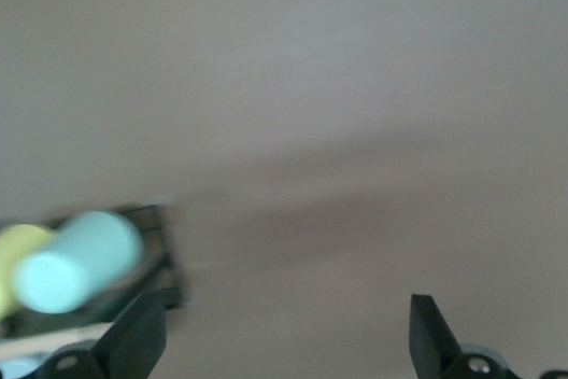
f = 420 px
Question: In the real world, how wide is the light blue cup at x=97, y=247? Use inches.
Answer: 2.6

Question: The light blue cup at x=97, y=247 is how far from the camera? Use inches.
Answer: 15.4

